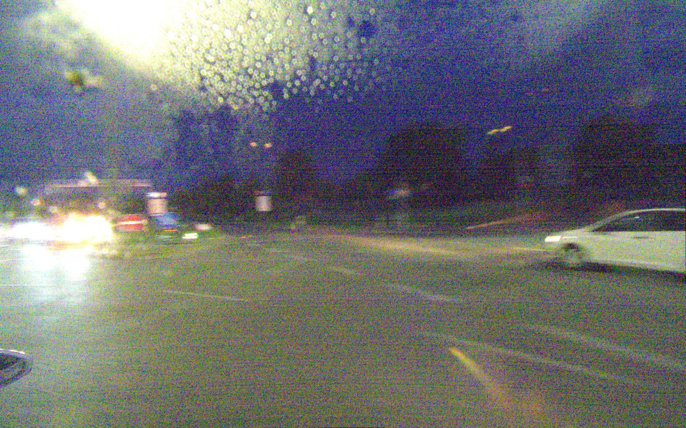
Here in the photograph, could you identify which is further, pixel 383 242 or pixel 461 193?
pixel 461 193

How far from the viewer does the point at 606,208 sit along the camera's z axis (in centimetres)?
3366

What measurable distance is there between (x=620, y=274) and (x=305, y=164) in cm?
4117

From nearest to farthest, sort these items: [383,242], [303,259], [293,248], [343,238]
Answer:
1. [303,259]
2. [293,248]
3. [383,242]
4. [343,238]

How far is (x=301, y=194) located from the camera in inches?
1969

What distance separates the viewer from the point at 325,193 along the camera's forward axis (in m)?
52.6

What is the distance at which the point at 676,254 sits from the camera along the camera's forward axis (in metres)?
6.62

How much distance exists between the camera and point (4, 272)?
32.0 feet

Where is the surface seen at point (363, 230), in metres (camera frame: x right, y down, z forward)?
(1.50, 0.74, 26.57)

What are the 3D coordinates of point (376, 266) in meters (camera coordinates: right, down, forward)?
(0.88, 1.20, 9.47)

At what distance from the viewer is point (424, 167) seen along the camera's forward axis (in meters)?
38.6

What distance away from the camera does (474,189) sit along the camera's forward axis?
37.9m

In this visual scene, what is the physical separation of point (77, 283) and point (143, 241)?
12.4m

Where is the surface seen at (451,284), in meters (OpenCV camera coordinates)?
(2.17, 1.25, 7.06)

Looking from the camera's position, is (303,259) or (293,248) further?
(293,248)

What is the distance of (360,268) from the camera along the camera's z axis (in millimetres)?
9228

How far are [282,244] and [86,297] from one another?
10132mm

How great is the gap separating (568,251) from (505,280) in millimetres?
2302

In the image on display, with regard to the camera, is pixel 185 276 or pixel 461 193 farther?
pixel 461 193

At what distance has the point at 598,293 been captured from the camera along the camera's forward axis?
615 cm

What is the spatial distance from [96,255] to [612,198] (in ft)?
149

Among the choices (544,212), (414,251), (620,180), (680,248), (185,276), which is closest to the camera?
(680,248)

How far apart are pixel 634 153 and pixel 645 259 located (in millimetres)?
48914
